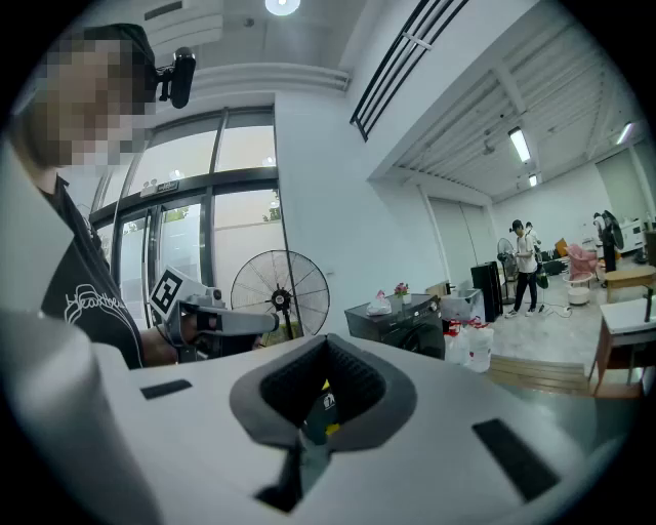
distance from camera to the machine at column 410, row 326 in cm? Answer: 88 centimeters
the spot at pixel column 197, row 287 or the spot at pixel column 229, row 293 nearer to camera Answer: The spot at pixel column 197, row 287
